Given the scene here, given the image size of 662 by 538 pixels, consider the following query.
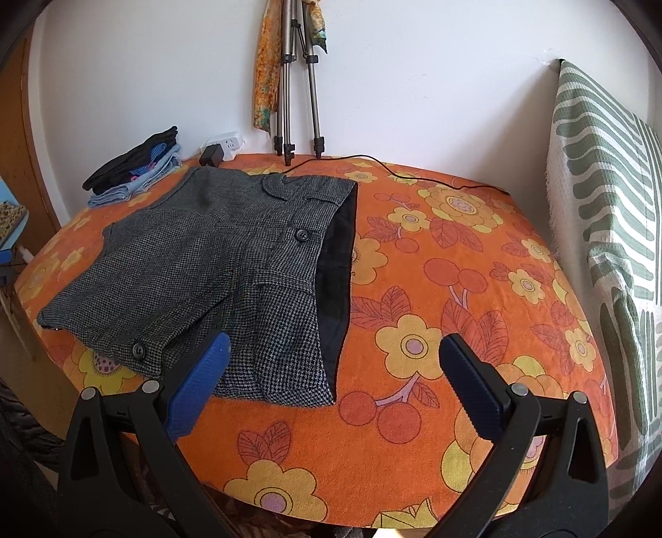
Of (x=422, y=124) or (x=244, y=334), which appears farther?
(x=422, y=124)

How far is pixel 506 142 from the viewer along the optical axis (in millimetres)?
453

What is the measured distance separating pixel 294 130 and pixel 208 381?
2.001 ft

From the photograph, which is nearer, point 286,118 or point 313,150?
point 286,118

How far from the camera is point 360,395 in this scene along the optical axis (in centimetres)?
17.8

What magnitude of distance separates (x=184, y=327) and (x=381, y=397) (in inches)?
6.95

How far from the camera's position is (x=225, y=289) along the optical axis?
0.714 ft

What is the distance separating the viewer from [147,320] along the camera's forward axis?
0.662 ft

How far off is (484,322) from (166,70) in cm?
92.6

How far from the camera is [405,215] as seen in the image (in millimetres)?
382

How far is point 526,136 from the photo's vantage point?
0.424 m

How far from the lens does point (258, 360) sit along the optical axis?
15.7 cm

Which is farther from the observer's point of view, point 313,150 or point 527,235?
point 313,150

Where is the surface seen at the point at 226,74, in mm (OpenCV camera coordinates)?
(-266, -481, 483)

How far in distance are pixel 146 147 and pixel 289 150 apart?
0.362 metres

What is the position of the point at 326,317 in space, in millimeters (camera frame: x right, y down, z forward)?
(-4, 45, 208)

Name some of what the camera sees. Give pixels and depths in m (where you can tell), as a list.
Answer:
- pants [215, 265]: 0.249 m
- green-and-white striped cushion [608, 232]

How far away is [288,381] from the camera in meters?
0.154
